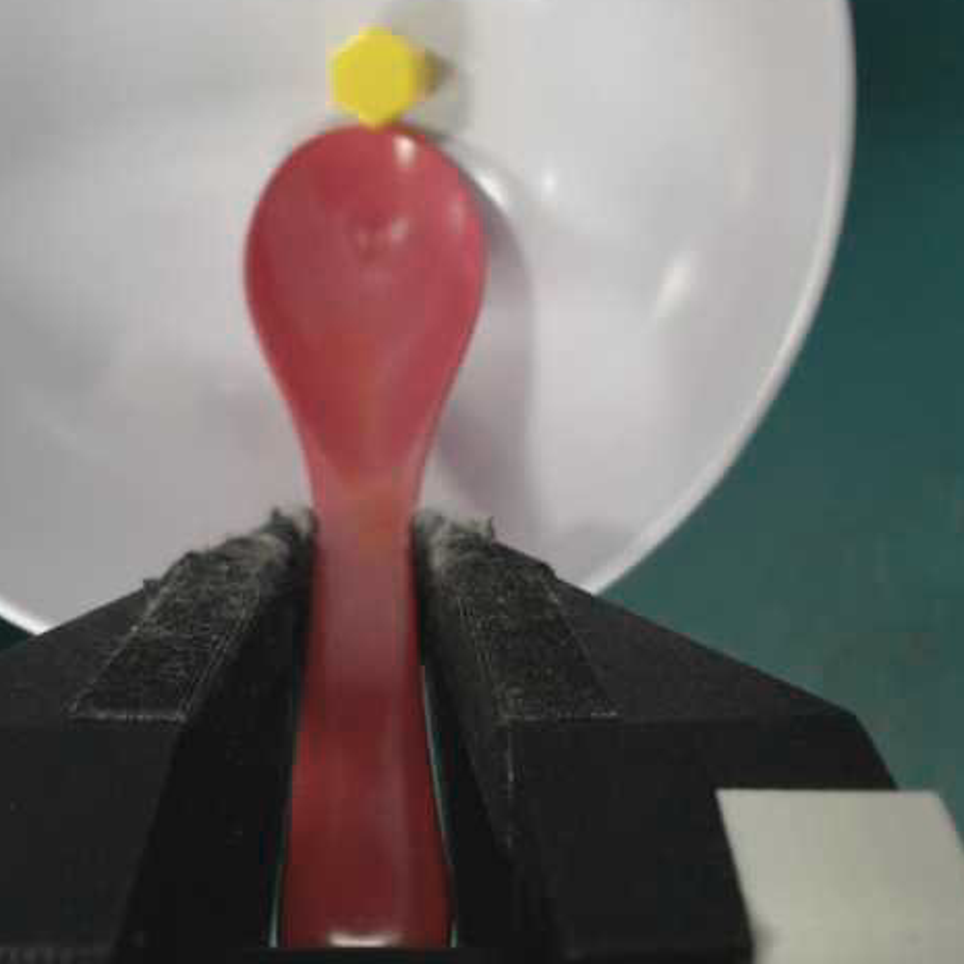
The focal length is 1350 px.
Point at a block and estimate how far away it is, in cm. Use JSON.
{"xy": [376, 75], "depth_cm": 21.7}
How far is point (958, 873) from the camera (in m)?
0.07
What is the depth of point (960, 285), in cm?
23.8
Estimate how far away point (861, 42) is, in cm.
23.3
